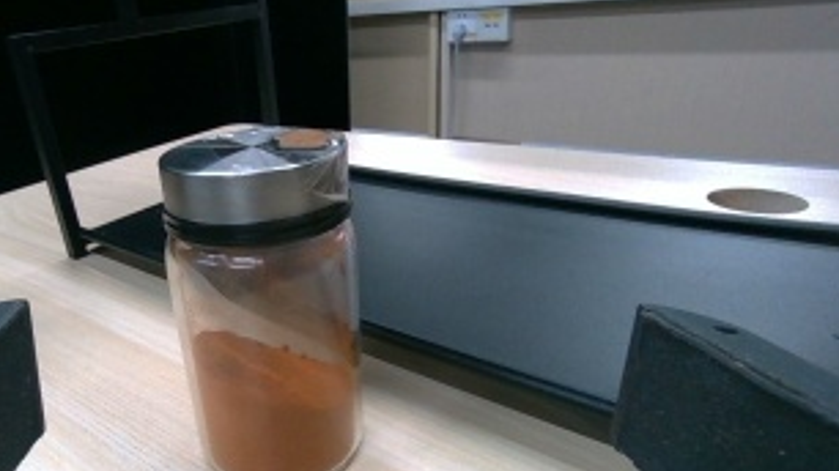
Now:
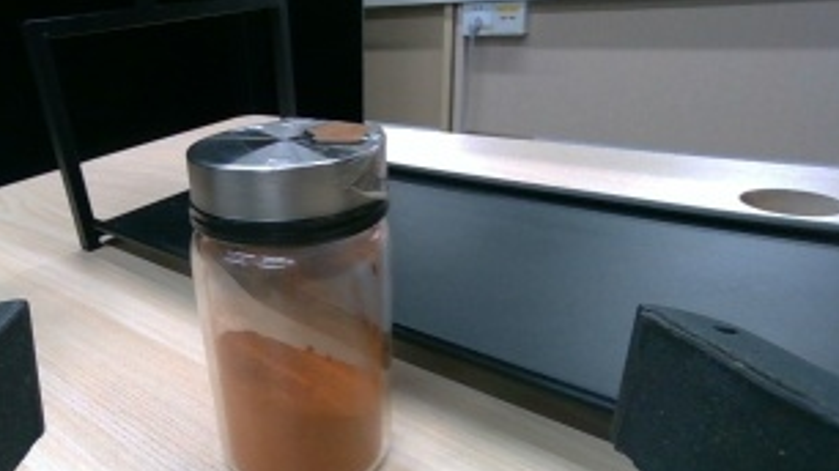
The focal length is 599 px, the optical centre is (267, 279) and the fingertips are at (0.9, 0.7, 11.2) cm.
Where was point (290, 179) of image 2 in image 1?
[255, 184]
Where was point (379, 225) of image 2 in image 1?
[343, 226]
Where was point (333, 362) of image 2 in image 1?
[306, 360]
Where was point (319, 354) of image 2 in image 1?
[294, 353]
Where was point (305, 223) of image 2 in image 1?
[270, 225]
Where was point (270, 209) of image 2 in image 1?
[236, 212]
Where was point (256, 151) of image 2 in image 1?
[224, 158]
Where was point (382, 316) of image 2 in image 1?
[350, 314]
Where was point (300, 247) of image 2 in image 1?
[267, 248]
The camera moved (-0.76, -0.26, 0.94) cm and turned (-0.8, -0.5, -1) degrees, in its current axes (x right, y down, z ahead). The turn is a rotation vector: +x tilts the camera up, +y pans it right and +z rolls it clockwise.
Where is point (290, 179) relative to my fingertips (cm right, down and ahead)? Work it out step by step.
In image 1: (255, 184)
Lens distortion: small
Without the rotation = (255, 184) rotated by (0.8, 0.5, 1) degrees = (262, 175)
Parallax in x = 262 − 290 = -28 px
Pixels from centre = 262 − 267 = -5 px
Depth = (focal length × move right − pixels from centre × move ahead) / parallax = (599 × (-0.76) − (-5) × 0.94) / (-28) = (-455.24 − (-4.7)) / (-28) = -450.54 / (-28) = 16.1 cm
Right of the camera = (x − centre x) × depth / focal length = (290 − 267) × 16.1 / 599 = 0.6 cm
Down from the camera = (y − centre y) × depth / focal length = (179 − 279) × 16.1 / 599 = -2.7 cm
Offset = (right, down, depth) − fingertips = (0.6, -2.7, 16.1) − (0.9, 0.7, 11.2) = (-0.3, -3.4, 4.9) cm
Between the fingers? no
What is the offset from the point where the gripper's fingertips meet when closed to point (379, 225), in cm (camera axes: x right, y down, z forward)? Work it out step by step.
In image 1: (343, 226)
Lens distortion: small
Without the rotation = (343, 226) rotated by (0.8, 0.5, 1) degrees = (349, 219)
Parallax in x = 349 − 379 = -30 px
Pixels from centre = 349 − 267 = 82 px
Depth = (focal length × move right − pixels from centre × move ahead) / parallax = (599 × (-0.76) − 82 × 0.94) / (-30) = (-455.24 − 77.08) / (-30) = -532.32 / (-30) = 17.7 cm
Right of the camera = (x − centre x) × depth / focal length = (379 − 267) × 17.7 / 599 = 3.3 cm
Down from the camera = (y − centre y) × depth / focal length = (225 − 279) × 17.7 / 599 = -1.6 cm
Offset = (right, down, depth) − fingertips = (3.3, -1.6, 17.7) − (0.9, 0.7, 11.2) = (2.4, -2.3, 6.5) cm
Between the fingers? no
